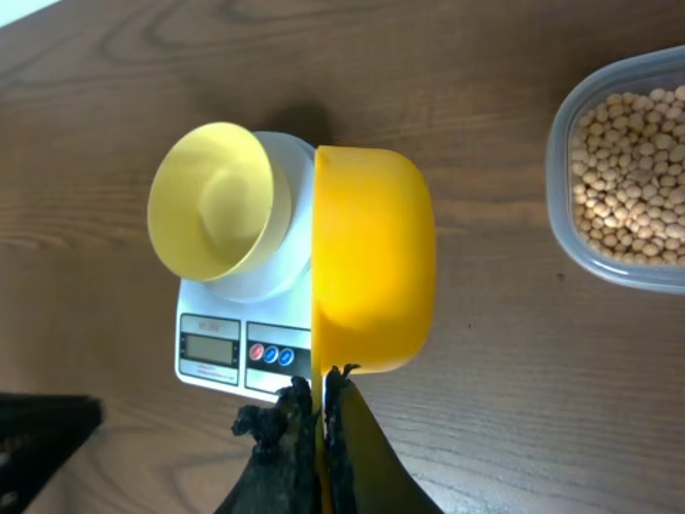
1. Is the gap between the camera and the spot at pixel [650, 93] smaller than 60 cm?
yep
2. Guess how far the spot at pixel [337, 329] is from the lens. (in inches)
around 3.7 in
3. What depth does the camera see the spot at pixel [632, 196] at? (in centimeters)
around 25.5 cm
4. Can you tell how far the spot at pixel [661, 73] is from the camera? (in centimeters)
around 24.8 cm
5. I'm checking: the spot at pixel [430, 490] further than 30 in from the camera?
nope
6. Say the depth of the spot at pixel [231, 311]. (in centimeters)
around 38.3 cm
